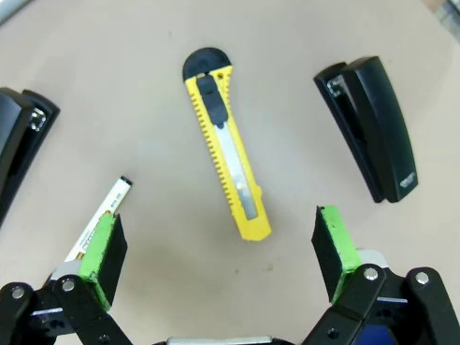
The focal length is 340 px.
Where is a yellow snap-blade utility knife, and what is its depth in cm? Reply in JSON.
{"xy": [226, 148], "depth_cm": 24.2}
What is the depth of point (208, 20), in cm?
25.8
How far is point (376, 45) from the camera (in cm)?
27.5
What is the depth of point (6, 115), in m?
0.18
